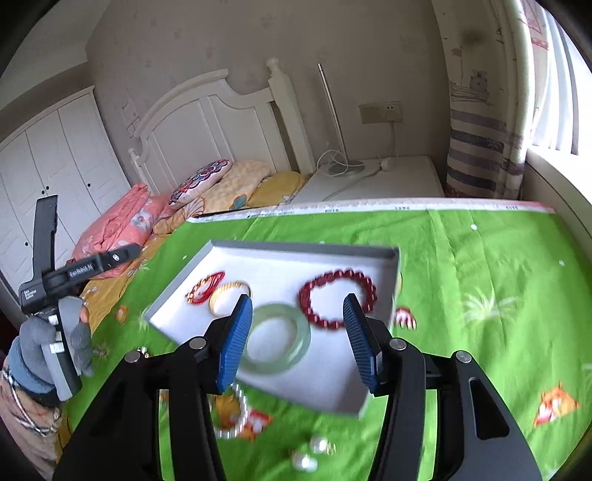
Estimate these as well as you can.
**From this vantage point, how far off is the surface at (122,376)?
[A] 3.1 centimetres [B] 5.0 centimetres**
[B]

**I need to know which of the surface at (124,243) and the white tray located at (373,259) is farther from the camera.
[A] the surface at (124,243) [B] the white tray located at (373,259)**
[A]

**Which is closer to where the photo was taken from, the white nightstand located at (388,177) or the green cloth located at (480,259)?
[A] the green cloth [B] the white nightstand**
[A]

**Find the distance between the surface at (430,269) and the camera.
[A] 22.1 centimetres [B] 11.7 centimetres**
[A]

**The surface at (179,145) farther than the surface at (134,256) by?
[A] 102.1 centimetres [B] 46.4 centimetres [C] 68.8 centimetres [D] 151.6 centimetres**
[A]

